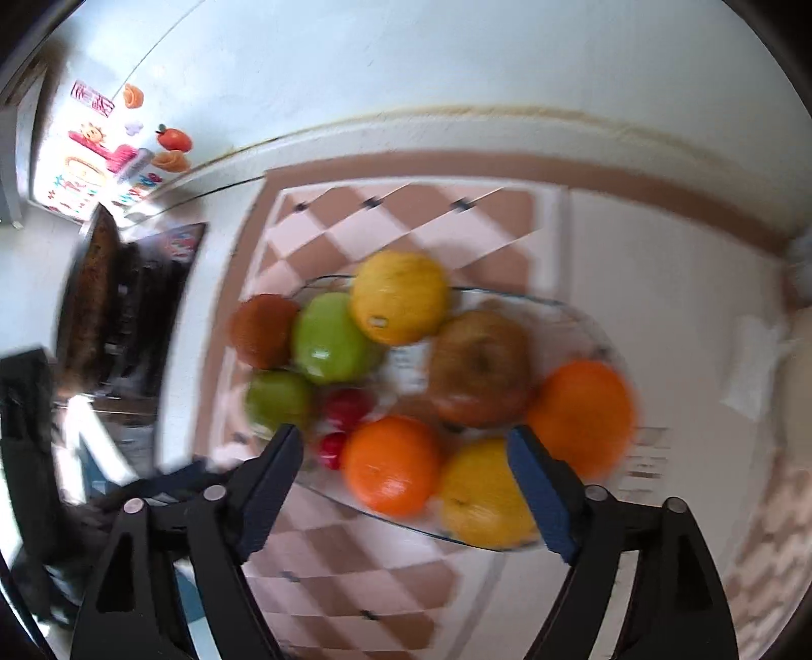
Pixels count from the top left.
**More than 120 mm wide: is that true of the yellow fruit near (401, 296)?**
Nope.

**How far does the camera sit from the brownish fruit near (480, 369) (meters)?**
Approximately 0.148 m.

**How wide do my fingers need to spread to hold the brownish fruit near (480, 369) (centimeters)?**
Approximately 5.2 cm.

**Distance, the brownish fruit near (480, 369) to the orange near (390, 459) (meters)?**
Approximately 0.067 m.

